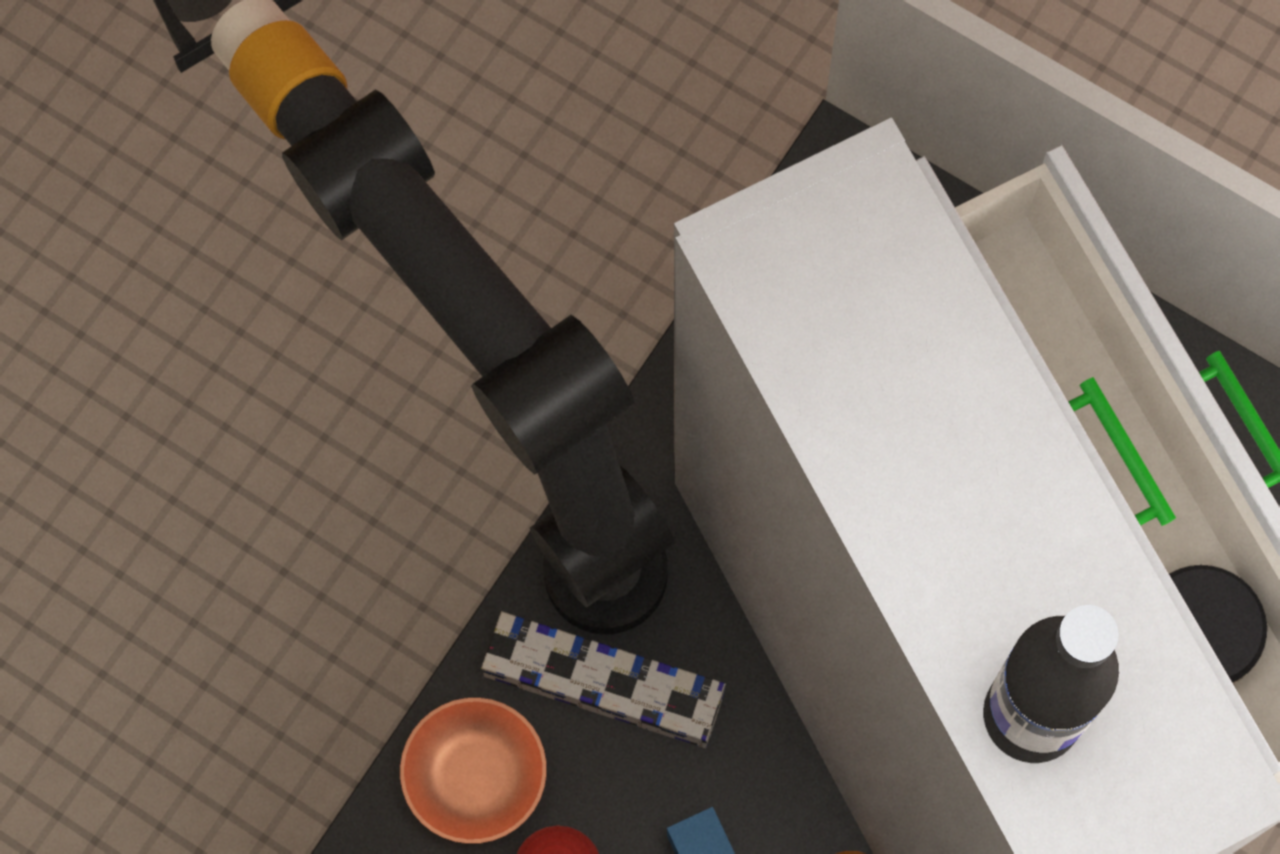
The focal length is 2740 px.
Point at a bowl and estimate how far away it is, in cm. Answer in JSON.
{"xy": [473, 770], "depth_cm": 222.9}
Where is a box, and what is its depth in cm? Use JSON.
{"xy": [603, 679], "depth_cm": 221.4}
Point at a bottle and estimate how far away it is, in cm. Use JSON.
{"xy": [1053, 684], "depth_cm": 147.3}
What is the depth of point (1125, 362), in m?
1.91
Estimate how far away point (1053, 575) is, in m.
1.66
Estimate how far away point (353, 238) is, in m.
3.12
